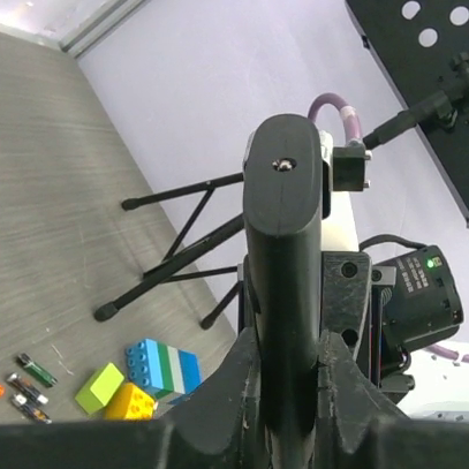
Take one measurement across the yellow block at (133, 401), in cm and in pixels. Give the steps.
Physical size ≈ 4.6 cm
Edge pixels: (111, 401), (154, 401)
Apparent size = 154 − 111 = 43 px
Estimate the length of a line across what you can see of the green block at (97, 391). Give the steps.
Physical size ≈ 5.4 cm
Edge pixels: (83, 408), (118, 369)
Apparent size = √((118 − 83)² + (408 − 369)²) = 52 px
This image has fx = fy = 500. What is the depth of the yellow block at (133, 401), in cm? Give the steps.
Distance from the camera = focal length × physical size / apparent size = 500 × 4.6 / 43 = 53.5 cm
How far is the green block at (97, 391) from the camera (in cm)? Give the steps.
Distance from the camera = focal length × physical size / apparent size = 500 × 5.4 / 52 = 51.9 cm
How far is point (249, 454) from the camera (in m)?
0.075
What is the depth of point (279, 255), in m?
0.088
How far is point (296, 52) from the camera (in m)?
0.810
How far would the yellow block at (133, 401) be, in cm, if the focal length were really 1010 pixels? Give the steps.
Distance from the camera = focal length × physical size / apparent size = 1010 × 4.6 / 43 = 108.0 cm
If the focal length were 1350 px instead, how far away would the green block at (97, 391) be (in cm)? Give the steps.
Distance from the camera = focal length × physical size / apparent size = 1350 × 5.4 / 52 = 140.2 cm
